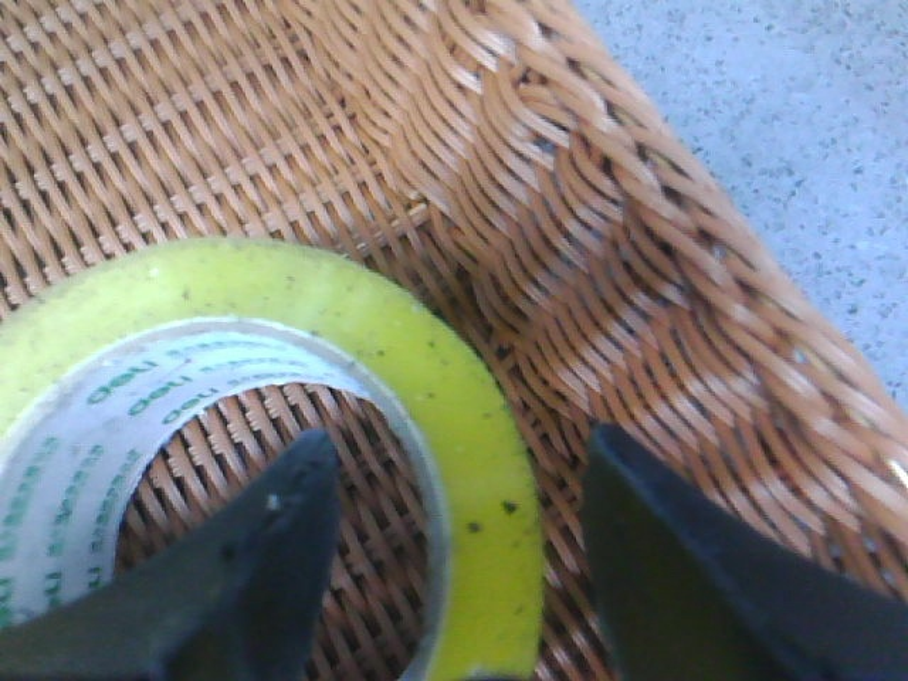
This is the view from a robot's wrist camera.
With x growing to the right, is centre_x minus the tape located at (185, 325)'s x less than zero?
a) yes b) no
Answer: b
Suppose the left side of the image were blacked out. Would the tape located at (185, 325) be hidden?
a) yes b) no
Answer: a
